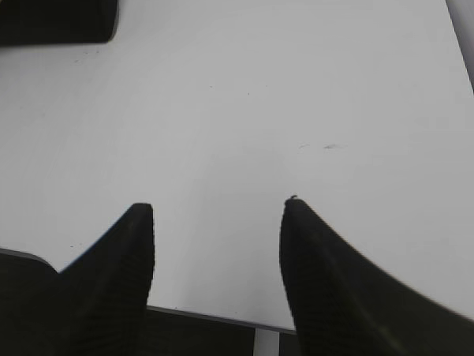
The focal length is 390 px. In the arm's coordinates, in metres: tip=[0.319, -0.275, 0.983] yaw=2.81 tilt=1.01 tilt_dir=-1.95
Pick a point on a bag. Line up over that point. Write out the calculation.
Bag: pixel (13, 10)
Where the gripper would land: (193, 343)
Error right in the image ≈ -0.194 m
Error up in the image ≈ 0.305 m
Image right, in the arm's axes = (cos(yaw), sin(yaw)) = (cos(2.81), sin(2.81)) = (-0.946, 0.326)
Image up, in the arm's axes = (-sin(yaw), cos(yaw)) = (-0.326, -0.946)
Move = error right * image right + error up * image up = -0.194 * (-0.946, 0.326) + 0.305 * (-0.326, -0.946) = (0.084, -0.352) m
Goal = tip + move = (0.319, -0.275) + (0.084, -0.352) = (0.403, -0.627) m
Distance to move = sqrt(0.084^2 + (-0.352)^2) = 0.362 m
Lined up to begin with (within 0.02 m)? 0.362 >= 0.02, so no
